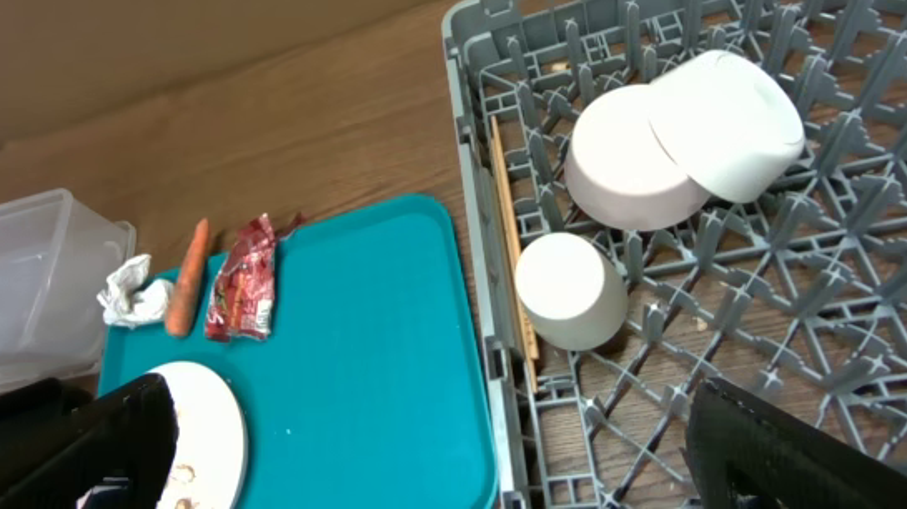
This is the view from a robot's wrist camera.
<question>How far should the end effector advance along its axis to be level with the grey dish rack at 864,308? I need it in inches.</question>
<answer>9.5 inches</answer>
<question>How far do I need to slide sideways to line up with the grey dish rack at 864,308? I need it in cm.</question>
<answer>Right by 30.3 centimetres</answer>
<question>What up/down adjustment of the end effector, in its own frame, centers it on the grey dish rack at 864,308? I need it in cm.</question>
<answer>Down by 14.9 centimetres</answer>
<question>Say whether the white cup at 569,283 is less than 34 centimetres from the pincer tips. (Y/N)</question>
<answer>Y</answer>
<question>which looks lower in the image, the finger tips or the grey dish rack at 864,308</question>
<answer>The finger tips</answer>
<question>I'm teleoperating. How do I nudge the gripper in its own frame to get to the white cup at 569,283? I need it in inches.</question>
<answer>Right by 3.4 inches / down by 4.4 inches / forward by 8.5 inches</answer>
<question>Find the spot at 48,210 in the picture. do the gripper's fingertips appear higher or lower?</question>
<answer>Lower</answer>
